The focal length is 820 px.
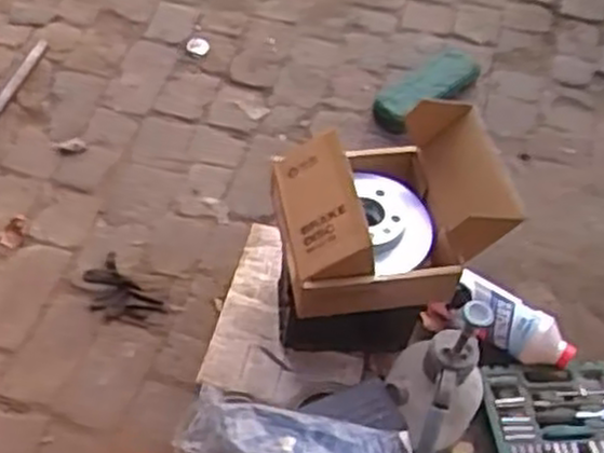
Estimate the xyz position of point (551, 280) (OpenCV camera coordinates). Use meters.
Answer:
(0.478, 0.106, 1.611)

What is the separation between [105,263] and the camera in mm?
1521

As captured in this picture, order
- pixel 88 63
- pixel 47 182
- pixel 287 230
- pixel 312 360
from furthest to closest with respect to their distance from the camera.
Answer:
pixel 88 63 > pixel 47 182 > pixel 312 360 > pixel 287 230

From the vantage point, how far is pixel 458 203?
54.41 inches

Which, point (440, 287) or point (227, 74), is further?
point (227, 74)

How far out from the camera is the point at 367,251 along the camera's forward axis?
1215 millimetres

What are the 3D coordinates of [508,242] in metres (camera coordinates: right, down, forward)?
(0.403, 0.032, 1.640)

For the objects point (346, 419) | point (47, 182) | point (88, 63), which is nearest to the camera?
point (346, 419)

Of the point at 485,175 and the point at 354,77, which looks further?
the point at 354,77

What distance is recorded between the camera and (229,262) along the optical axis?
1560 mm

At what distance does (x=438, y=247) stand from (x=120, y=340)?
57.4cm

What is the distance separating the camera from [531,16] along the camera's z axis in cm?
214.8

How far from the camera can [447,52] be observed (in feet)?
6.438

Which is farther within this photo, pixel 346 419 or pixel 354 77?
pixel 354 77

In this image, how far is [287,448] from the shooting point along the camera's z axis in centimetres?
112.5

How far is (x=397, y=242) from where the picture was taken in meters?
1.327

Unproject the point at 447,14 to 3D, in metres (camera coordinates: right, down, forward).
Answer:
(0.363, -0.531, 2.117)

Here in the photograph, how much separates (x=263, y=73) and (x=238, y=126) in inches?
7.75

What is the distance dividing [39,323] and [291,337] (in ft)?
1.485

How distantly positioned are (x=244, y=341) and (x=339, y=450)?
1.251 ft

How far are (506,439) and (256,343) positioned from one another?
45.1 centimetres

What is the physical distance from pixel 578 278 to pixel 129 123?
0.960 m

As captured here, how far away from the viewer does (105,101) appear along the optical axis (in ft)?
5.773
